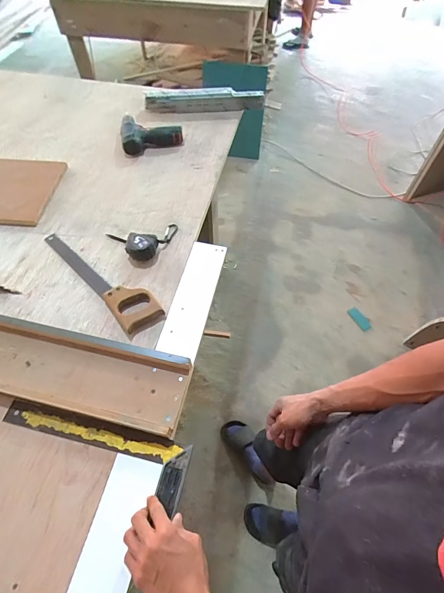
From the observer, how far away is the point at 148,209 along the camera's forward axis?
0.882 metres

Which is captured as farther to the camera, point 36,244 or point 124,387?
point 36,244

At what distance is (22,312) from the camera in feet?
2.320

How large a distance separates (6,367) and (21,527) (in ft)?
0.887

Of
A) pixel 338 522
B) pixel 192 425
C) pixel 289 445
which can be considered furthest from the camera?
pixel 192 425

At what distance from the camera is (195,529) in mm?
1183

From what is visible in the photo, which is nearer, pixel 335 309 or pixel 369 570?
pixel 369 570

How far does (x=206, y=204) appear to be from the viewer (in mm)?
881

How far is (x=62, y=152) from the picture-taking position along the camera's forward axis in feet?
3.273

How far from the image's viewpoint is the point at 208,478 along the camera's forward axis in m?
1.258

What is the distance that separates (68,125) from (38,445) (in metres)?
0.975

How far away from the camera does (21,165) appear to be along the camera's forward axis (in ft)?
3.029

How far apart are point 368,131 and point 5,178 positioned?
2.347 m

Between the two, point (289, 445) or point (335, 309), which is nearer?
point (289, 445)

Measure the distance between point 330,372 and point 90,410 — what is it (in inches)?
45.50

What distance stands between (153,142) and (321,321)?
1.087 metres

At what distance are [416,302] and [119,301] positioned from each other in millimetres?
1488

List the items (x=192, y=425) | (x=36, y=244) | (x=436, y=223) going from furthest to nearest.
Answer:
(x=436, y=223), (x=192, y=425), (x=36, y=244)

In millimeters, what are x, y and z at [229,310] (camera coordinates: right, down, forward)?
(36, 69, 1623)

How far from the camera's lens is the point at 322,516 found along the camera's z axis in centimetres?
36.6

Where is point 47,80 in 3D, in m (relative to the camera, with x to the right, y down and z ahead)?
(-0.662, -0.814, 1.235)

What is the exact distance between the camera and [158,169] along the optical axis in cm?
97.4

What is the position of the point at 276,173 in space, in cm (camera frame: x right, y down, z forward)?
(36.9, -82.2, 218.6)
